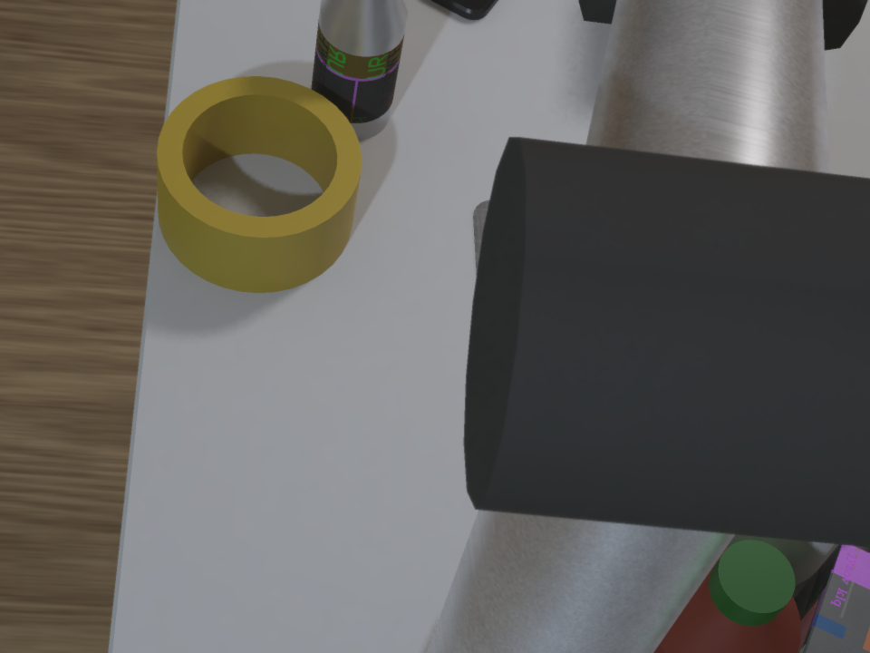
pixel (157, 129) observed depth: 1858 mm
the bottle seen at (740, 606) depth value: 609 mm
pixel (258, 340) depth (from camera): 800 mm
